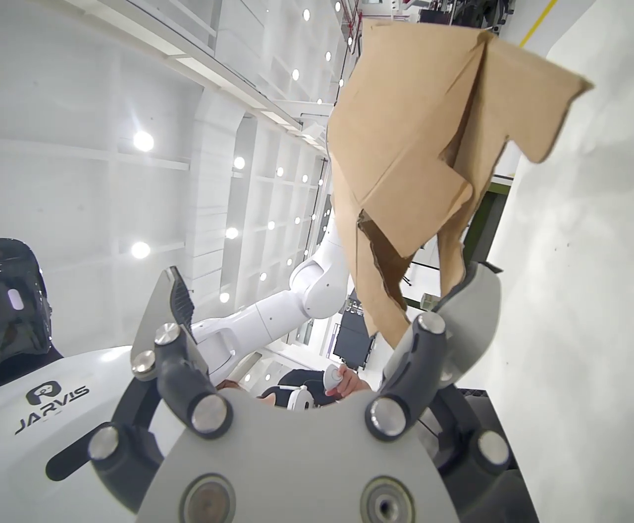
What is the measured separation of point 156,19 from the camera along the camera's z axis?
3054 mm

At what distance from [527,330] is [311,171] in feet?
24.773

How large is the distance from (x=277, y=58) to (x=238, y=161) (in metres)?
2.374

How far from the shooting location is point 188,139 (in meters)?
4.494

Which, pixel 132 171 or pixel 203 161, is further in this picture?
pixel 203 161

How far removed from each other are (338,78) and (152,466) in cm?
830.9

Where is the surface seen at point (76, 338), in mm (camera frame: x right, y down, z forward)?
(-3670, 1409, 3667)

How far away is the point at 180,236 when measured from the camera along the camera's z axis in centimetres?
469.1

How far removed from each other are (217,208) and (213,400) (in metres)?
5.137

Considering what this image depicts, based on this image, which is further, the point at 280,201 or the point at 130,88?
the point at 280,201

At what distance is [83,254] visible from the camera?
3592 millimetres

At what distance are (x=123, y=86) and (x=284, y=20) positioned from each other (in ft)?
11.464

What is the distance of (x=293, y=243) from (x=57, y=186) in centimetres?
527.0

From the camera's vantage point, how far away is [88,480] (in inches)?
8.20

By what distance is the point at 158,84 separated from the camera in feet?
12.634

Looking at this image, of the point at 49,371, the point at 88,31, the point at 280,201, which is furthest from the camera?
the point at 280,201

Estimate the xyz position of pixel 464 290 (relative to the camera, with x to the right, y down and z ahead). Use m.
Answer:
(0.056, 0.014, 0.080)

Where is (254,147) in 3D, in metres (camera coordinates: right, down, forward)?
(-1.113, -2.313, 5.299)

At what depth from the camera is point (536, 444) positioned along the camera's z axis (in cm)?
22.0

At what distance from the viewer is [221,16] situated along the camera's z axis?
3.771 m

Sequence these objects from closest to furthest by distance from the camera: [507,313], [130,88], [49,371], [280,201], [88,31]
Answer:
[49,371]
[507,313]
[88,31]
[130,88]
[280,201]

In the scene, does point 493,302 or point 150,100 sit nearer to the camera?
point 493,302

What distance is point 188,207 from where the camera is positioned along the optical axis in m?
4.600
